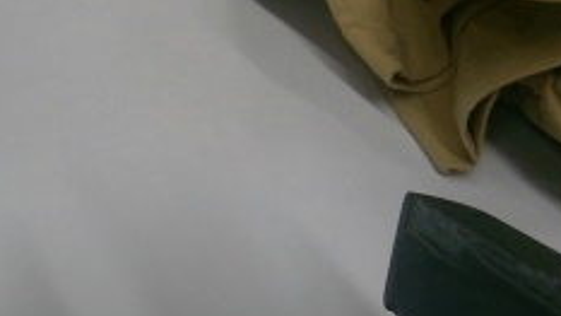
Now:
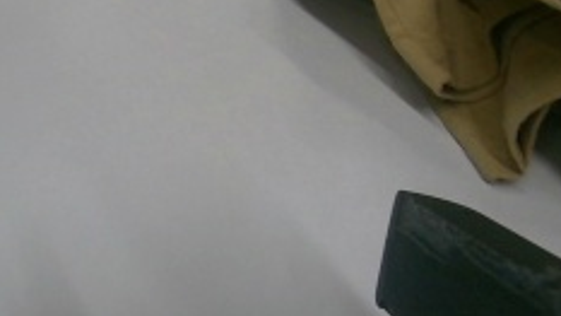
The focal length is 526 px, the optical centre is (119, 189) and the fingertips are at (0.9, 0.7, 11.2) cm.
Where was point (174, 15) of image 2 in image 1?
[125, 10]
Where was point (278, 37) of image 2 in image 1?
[230, 31]
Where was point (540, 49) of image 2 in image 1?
[487, 36]
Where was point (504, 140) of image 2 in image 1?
[456, 130]
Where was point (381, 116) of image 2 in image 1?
[334, 109]
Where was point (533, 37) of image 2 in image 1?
[480, 24]
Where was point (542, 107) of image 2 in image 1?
[491, 94]
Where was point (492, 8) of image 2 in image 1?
out of view
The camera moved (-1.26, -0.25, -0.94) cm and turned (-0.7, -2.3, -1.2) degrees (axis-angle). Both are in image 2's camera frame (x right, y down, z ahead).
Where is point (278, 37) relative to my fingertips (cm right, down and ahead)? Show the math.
Same point in image 1: (230, 31)
Lens distortion: small
With the camera's turn undone = (230, 31) rotated by (0.7, 2.3, 1.2) degrees = (256, 25)
Parallax in x = 256 - 278 = -22 px
Pixels from centre = 256 - 119 = 137 px
Depth = (focal length * move right - pixels from centre * move ahead) / parallax = (526 * (-1.26) - 137 * (-0.94)) / (-22) = (-662.76 - (-128.78)) / (-22) = -533.98 / (-22) = 24.3 cm
Right of the camera = (x - centre x) * depth / focal length = (278 - 119) * 24.3 / 526 = 7.3 cm
Down from the camera = (y - centre y) * depth / focal length = (37 - 189) * 24.3 / 526 = -7.0 cm
Offset = (right, down, depth) - fingertips = (7.3, -7.0, 24.3) - (0.9, 0.7, 11.2) = (6.4, -7.7, 13.1) cm
Between the fingers? no
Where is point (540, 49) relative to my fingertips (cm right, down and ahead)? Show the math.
Same point in image 1: (487, 36)
Lens distortion: small
With the camera's turn undone = (487, 36) rotated by (0.7, 2.3, 1.2) degrees = (524, 33)
Parallax in x = 524 - 540 = -16 px
Pixels from centre = 524 - 119 = 405 px
Depth = (focal length * move right - pixels from centre * move ahead) / parallax = (526 * (-1.26) - 405 * (-0.94)) / (-16) = (-662.76 - (-380.7)) / (-16) = -282.06 / (-16) = 17.6 cm
Right of the camera ≈ 14.3 cm
Down from the camera ≈ -4.8 cm
Offset = (right, down, depth) - fingertips = (14.3, -4.8, 17.6) - (0.9, 0.7, 11.2) = (13.4, -5.5, 6.4) cm
Between the fingers? no
